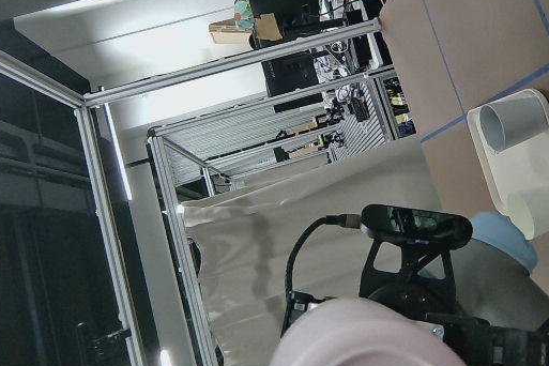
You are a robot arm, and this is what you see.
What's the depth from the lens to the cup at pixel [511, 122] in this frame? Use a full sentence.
The range from the camera to the cup at pixel [511, 122] is 73.0 cm.
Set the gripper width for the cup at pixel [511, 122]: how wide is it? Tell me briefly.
The cup at pixel [511, 122] is approximately 6.6 cm in width.
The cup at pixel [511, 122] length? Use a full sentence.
The longest measurement of the cup at pixel [511, 122] is around 9.4 cm.
